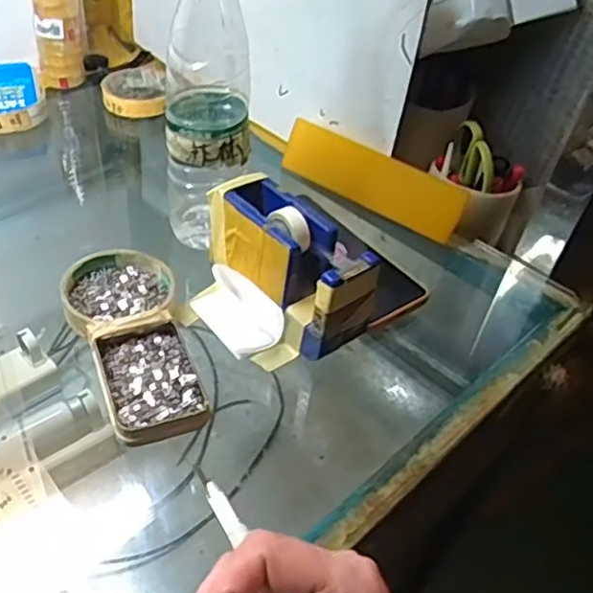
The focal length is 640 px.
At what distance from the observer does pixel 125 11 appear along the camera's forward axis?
32.23 inches

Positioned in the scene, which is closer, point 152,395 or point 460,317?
point 152,395

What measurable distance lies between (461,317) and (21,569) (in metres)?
0.56

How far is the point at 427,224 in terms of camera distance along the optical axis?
1.965ft

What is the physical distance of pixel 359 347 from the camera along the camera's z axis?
0.71 meters

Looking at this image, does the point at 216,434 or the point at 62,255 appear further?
the point at 62,255

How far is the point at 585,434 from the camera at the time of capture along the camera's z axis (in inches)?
48.08

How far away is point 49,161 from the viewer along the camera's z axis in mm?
840

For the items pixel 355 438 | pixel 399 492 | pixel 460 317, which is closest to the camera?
pixel 399 492

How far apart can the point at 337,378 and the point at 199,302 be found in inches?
9.23

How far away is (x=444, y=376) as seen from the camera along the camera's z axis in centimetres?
69.7

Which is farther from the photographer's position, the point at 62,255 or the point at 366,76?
the point at 62,255

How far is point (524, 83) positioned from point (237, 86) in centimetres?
29.3

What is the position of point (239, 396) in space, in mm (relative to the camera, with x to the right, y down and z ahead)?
(-59, 103, 649)

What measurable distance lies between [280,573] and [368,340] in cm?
49.8

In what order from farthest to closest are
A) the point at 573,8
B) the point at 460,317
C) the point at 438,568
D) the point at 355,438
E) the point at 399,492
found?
1. the point at 438,568
2. the point at 460,317
3. the point at 355,438
4. the point at 573,8
5. the point at 399,492

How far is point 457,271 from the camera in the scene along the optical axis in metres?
0.61

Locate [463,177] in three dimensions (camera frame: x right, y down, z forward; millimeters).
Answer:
(160, -114, 641)

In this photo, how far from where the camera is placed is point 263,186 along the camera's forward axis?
0.49m

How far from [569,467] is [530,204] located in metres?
0.78

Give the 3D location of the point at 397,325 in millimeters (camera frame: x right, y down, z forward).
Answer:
(112, 33, 731)

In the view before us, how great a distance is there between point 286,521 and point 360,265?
25.9 cm

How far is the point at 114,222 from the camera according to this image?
39.75 inches
